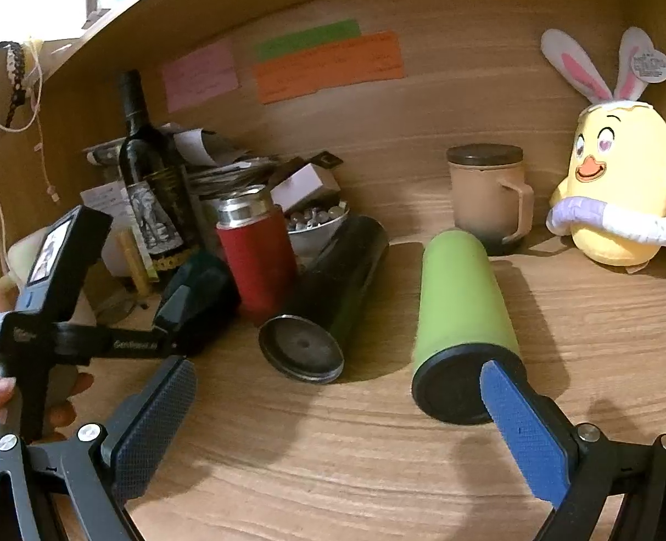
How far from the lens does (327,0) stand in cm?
33.8

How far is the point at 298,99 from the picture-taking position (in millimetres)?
423

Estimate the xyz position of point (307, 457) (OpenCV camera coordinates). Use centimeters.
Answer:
(-1.6, 11.4, 18.4)

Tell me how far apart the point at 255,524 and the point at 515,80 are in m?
0.490

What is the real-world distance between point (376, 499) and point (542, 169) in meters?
0.412

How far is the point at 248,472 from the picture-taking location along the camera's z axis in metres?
0.178

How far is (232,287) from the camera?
323 millimetres

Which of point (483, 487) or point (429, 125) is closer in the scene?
point (483, 487)

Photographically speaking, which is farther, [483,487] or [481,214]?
[481,214]

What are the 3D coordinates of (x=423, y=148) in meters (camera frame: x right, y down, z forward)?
(0.116, -0.157, 0.406)

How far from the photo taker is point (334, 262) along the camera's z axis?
0.292 metres

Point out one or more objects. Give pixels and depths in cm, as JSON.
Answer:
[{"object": "red flask", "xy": [258, 252], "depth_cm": 28.0}, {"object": "light green bottle", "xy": [464, 307], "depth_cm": 18.6}, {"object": "black bottle", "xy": [343, 280], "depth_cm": 26.9}, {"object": "lidded mug", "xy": [488, 197], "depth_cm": 31.9}, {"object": "yellow chick toy", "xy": [623, 186], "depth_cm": 21.2}, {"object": "bowl", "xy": [315, 230], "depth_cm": 39.8}]

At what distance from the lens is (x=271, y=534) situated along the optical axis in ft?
0.452

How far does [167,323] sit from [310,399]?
0.458 ft

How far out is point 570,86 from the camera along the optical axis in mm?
297

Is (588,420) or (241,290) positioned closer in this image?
(588,420)

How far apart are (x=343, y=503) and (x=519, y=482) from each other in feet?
0.316

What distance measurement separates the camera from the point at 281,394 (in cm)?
23.9
